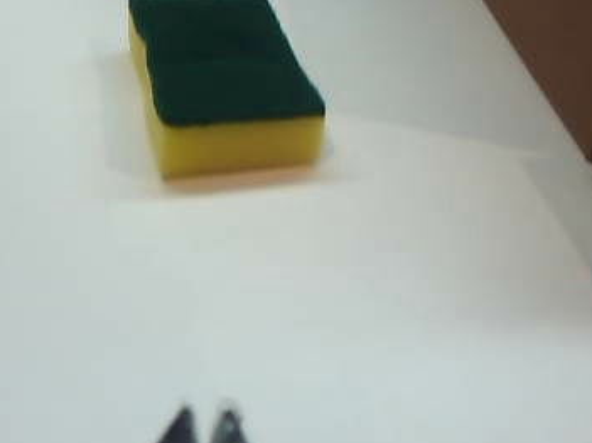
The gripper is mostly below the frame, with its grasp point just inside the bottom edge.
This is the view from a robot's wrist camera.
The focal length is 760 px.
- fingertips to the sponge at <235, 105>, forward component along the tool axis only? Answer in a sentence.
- The approach depth from the fingertips to the sponge at <235, 105> is about 0.212 m.
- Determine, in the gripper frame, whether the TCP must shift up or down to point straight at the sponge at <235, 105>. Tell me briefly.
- Move the gripper down.
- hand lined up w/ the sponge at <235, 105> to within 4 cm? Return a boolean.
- false
